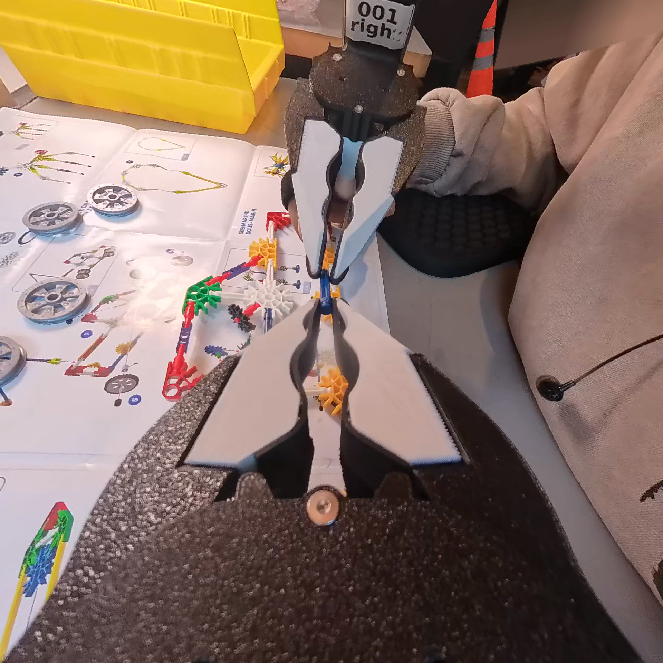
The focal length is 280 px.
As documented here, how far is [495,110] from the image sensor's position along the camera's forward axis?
26.4 cm

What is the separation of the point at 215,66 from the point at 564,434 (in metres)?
0.47

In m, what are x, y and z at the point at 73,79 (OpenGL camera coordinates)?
(-0.308, 0.301, -0.332)

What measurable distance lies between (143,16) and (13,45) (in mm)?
167

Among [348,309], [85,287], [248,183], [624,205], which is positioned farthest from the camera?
[248,183]

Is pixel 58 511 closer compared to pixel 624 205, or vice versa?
pixel 58 511

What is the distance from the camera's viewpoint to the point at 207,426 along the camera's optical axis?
72mm

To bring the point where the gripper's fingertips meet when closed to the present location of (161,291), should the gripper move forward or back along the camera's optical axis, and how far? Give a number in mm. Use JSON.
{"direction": "forward", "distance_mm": 66}

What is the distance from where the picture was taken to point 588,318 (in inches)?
6.97

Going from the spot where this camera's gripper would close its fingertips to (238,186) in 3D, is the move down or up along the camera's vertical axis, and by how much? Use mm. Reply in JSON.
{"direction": "up", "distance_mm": 145}

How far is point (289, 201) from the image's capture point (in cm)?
22.2

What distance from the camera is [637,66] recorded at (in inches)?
8.11

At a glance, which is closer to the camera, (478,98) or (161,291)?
(161,291)

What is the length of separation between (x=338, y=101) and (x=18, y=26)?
0.39m

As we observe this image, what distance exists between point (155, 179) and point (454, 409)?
0.36m

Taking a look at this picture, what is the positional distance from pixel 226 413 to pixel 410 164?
0.18 meters

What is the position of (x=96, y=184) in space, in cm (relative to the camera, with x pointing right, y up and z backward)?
(-23.1, 14.5, -27.4)

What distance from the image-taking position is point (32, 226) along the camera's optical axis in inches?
8.85

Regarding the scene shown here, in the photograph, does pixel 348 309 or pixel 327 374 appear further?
pixel 327 374

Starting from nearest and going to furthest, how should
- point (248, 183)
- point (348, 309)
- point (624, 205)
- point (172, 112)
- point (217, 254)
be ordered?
1. point (348, 309)
2. point (624, 205)
3. point (217, 254)
4. point (248, 183)
5. point (172, 112)

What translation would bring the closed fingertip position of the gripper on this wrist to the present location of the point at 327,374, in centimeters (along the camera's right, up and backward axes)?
(-0.3, -4.5, -4.6)

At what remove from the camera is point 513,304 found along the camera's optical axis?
0.24m

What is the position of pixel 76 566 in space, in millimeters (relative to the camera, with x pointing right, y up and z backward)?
(-43, -40, -47)

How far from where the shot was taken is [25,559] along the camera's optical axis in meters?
0.13

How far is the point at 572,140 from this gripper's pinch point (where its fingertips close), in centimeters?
28.7

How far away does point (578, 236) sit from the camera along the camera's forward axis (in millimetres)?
192

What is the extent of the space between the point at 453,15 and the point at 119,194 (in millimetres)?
1048
